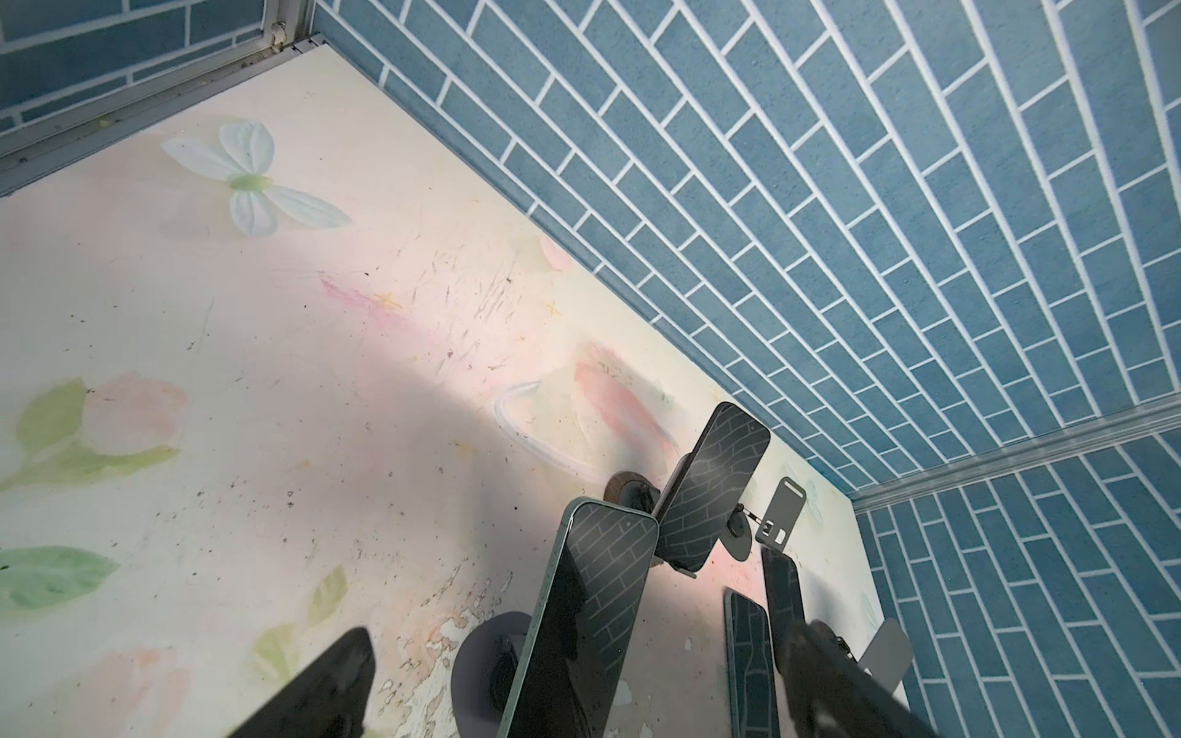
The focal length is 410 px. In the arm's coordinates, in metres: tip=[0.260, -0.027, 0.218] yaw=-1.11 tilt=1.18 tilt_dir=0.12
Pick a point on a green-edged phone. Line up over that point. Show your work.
Green-edged phone: at (588, 607)
Where the gripper would land: (327, 682)
Error right in the picture ≈ 0.100 m
Error up in the picture ≈ 0.031 m
Picture right, in the arm's axes = (cos(yaw), sin(yaw)) = (cos(-1.11), sin(-1.11)) = (0.445, -0.896)
Picture up, in the arm's axes = (-sin(yaw), cos(yaw)) = (0.896, 0.445)
Move = error right · picture right + error up · picture up = 0.100 · (0.445, -0.896) + 0.031 · (0.896, 0.445) = (0.072, -0.076) m
New position = tip + move = (0.260, -0.027) + (0.072, -0.076) = (0.332, -0.103) m
Length of the move = √(0.072² + (-0.076)²) = 0.105 m
Lined up before the move (within 0.02 m)? 0.105 ≥ 0.02, so no
